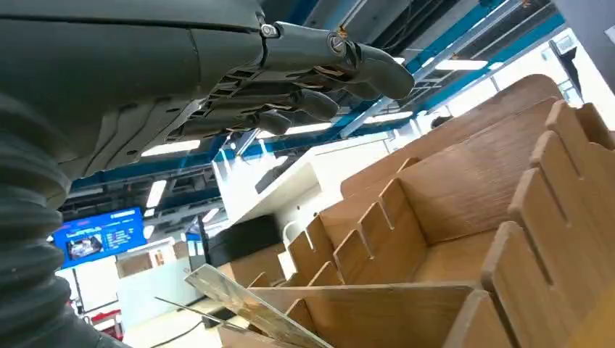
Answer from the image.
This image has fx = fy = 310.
Query: What's the camera depth reading for point [272, 264]?
Result: 1153mm
Query: What's the distance from my viewpoint to point [344, 319]?
Result: 132mm
Query: depth of point [244, 275]
Result: 1094mm
Query: Distance from point [272, 264] to point [244, 275]?
Result: 109mm
